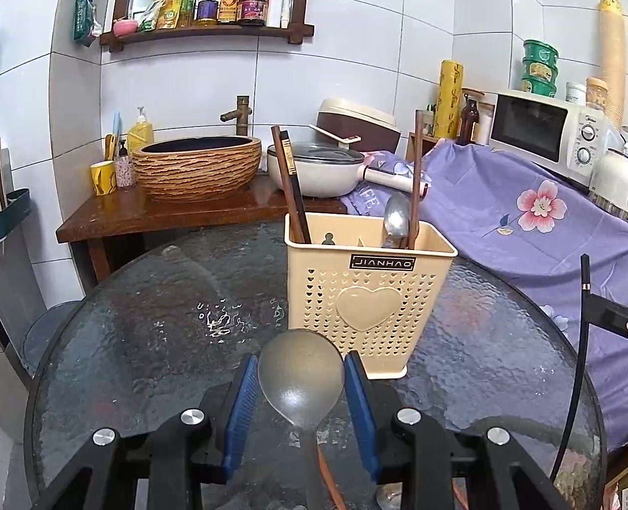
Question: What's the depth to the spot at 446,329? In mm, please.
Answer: 389 millimetres.

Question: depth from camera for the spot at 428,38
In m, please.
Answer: 1.068 metres.

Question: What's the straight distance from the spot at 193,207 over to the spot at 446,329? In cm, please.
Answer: 64.2 centimetres.

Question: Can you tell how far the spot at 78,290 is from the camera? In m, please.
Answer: 0.727 metres.

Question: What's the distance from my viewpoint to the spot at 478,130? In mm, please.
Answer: 979 millimetres.

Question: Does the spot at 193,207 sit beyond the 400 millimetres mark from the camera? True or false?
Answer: True.

